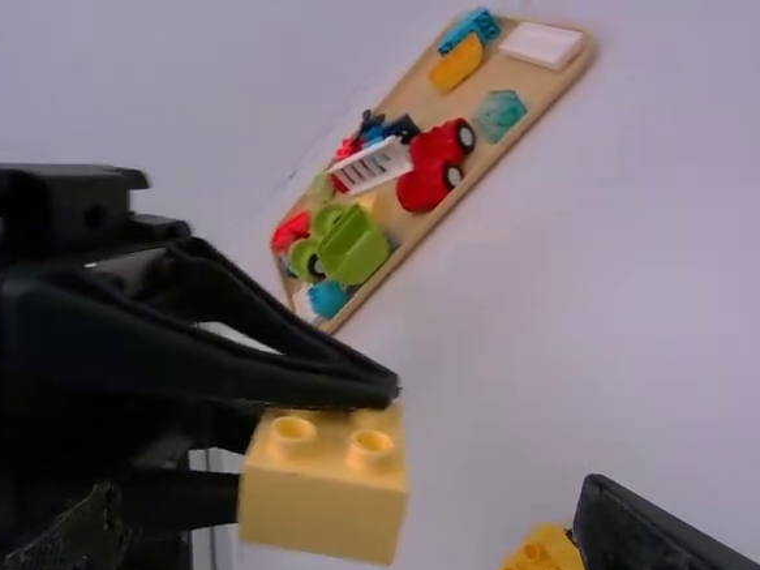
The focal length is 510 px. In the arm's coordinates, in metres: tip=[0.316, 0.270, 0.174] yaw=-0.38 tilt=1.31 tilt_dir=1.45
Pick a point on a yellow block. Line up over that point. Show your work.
Yellow block: pixel (323, 501)
Where the gripper would land: (352, 508)
Offset right in the image ≈ -0.005 m
Offset up in the image ≈ 0.002 m
Image right, in the arm's axes = (cos(yaw), sin(yaw)) = (cos(-0.38), sin(-0.38)) = (0.929, -0.371)
Image up, in the arm's axes = (-sin(yaw), cos(yaw)) = (0.371, 0.929)
Move = offset right × image right + offset up × image up = -0.005 × (0.929, -0.371) + 0.002 × (0.371, 0.929) = (-0.004, 0.004) m
Goal = tip + move = (0.316, 0.270) + (-0.004, 0.004) = (0.312, 0.274) m
Distance to move = √((-0.004)² + 0.004²) = 0.006 m
Lined up before the move (within 0.02 m)? 0.006 < 0.02, so yes
